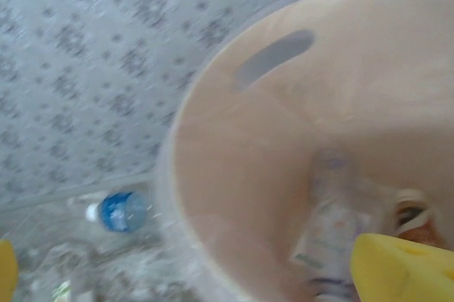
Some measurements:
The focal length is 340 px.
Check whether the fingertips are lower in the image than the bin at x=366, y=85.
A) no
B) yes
B) yes
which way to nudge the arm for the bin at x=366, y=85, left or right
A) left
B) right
B) right
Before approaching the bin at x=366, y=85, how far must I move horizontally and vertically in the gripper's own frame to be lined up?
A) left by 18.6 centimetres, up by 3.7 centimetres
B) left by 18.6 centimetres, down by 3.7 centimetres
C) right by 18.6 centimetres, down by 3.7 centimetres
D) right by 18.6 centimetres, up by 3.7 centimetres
C) right by 18.6 centimetres, down by 3.7 centimetres
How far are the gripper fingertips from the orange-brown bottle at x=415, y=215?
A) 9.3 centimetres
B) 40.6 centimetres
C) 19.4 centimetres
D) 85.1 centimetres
B) 40.6 centimetres
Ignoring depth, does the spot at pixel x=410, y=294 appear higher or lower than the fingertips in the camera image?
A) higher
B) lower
B) lower
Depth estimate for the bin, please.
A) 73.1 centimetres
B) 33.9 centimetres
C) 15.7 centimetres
B) 33.9 centimetres
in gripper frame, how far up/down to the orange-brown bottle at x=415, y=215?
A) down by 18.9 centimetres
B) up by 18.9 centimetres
A) down by 18.9 centimetres
